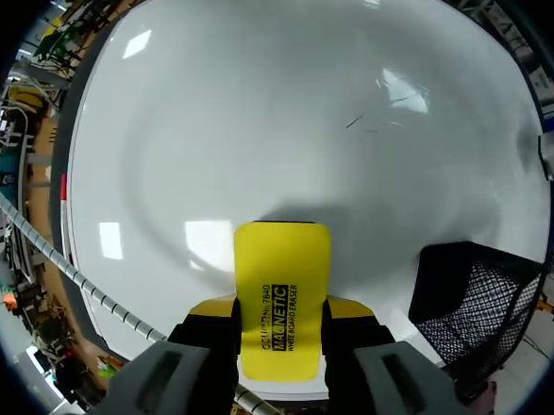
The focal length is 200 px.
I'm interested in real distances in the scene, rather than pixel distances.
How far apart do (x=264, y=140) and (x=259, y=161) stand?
0.052 ft

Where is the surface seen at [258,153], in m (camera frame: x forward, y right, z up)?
(0.133, -0.013, 0.037)

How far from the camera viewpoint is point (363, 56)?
12.2cm

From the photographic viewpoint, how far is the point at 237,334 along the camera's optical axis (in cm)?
7.7

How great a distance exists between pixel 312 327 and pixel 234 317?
0.040 meters

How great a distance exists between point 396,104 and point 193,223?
0.603 feet

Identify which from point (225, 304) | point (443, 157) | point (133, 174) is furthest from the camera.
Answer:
point (133, 174)

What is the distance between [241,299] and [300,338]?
3.7 centimetres

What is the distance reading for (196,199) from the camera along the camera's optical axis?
138mm

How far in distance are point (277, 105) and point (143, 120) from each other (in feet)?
0.402

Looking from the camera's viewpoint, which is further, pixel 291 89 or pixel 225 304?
pixel 291 89

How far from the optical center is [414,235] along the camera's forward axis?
0.411 feet

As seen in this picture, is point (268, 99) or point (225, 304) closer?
point (225, 304)

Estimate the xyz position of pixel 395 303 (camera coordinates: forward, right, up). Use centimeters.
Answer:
(12.8, 9.8, -7.8)

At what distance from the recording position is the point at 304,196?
132 mm

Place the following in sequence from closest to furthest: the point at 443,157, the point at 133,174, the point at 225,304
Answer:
the point at 225,304
the point at 443,157
the point at 133,174

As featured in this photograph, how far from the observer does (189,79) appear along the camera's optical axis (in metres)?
0.135

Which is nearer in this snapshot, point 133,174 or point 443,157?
point 443,157

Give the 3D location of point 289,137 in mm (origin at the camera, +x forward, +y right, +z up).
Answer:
(131, 8, 48)

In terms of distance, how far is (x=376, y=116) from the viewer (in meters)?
0.124

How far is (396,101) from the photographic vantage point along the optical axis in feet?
0.400

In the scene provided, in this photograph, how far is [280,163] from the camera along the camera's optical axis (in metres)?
0.132

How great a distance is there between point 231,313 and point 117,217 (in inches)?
6.10
